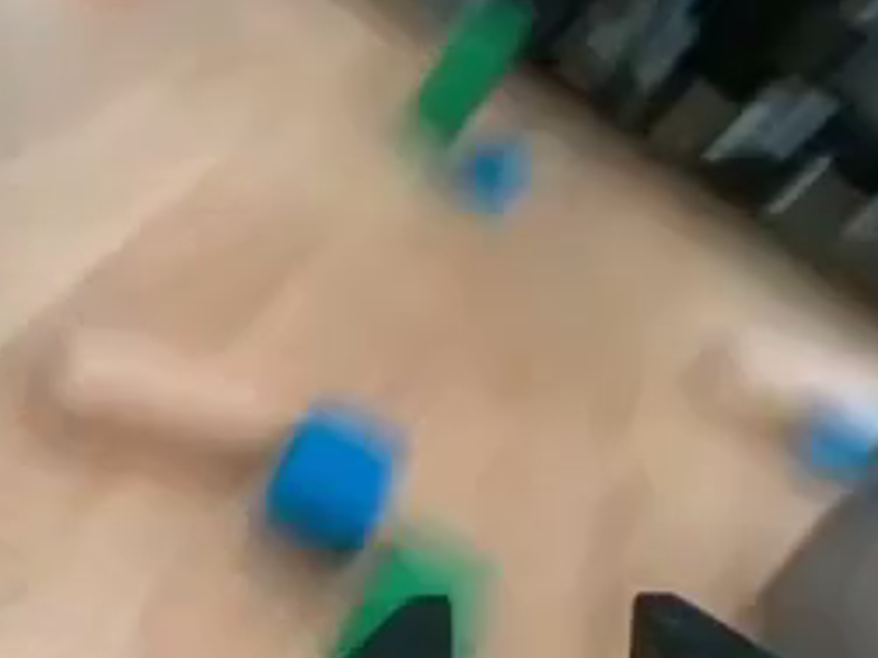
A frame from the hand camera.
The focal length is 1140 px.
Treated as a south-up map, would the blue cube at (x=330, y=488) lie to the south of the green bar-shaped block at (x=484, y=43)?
No
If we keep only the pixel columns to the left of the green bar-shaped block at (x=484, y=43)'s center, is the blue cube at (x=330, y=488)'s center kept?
Yes
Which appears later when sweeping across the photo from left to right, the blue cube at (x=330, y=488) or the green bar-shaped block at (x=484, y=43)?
The green bar-shaped block
